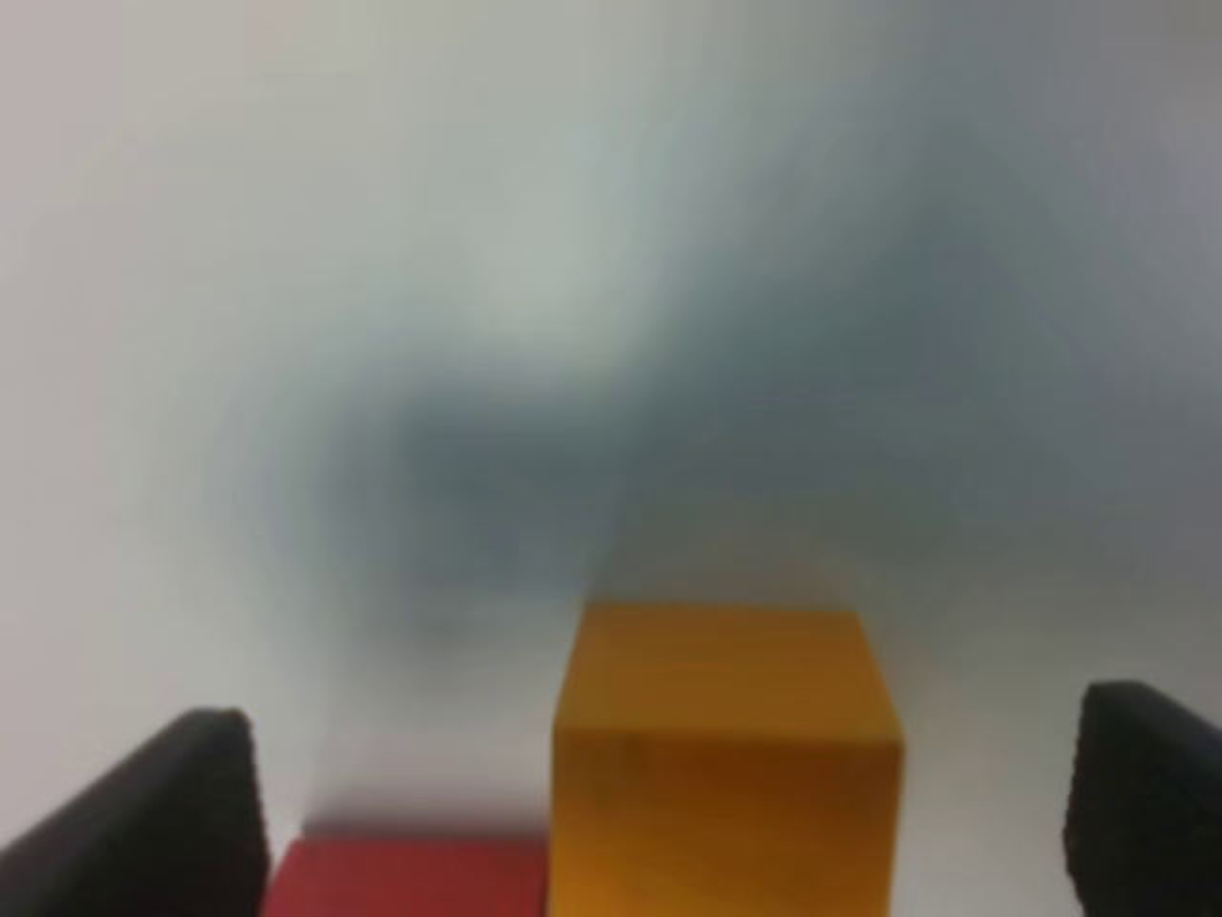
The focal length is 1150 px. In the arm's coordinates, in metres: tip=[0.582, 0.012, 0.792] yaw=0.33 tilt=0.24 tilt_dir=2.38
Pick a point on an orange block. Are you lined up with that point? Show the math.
Orange block: pixel (728, 744)
Where the gripper would land: (653, 752)
Error right in the picture ≈ 0.008 m
Error up in the picture ≈ 0.002 m
Picture right, in the arm's axes = (cos(yaw), sin(yaw)) = (cos(0.33), sin(0.33)) = (0.946, 0.324)
Picture up, in the arm's axes = (-sin(yaw), cos(yaw)) = (-0.324, 0.946)
Move = error right * picture right + error up * picture up = 0.008 * (0.946, 0.324) + 0.002 * (-0.324, 0.946) = (0.007, 0.004) m
Goal = tip + move = (0.582, 0.012) + (0.007, 0.004) = (0.589, 0.016) m
Distance to move = sqrt(0.007^2 + 0.004^2) = 0.008 m
Lined up (within 0.02 m)? 0.008 < 0.02, so yes
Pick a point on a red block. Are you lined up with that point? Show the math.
Red block: pixel (333, 877)
Where the gripper would land: (653, 752)
Error right in the picture ≈ -0.048 m
Error up in the picture ≈ -0.035 m
Picture right, in the arm's axes = (cos(yaw), sin(yaw)) = (cos(0.33), sin(0.33)) = (0.946, 0.324)
Picture up, in the arm's axes = (-sin(yaw), cos(yaw)) = (-0.324, 0.946)
Move = error right * picture right + error up * picture up = -0.048 * (0.946, 0.324) + (-0.035) * (-0.324, 0.946) = (-0.034, -0.049) m
Goal = tip + move = (0.582, 0.012) + (-0.034, -0.049) = (0.548, -0.037) m
Distance to move = sqrt((-0.034)^2 + (-0.049)^2) = 0.060 m
Lined up (within 0.02 m)? 0.060 >= 0.02, so no
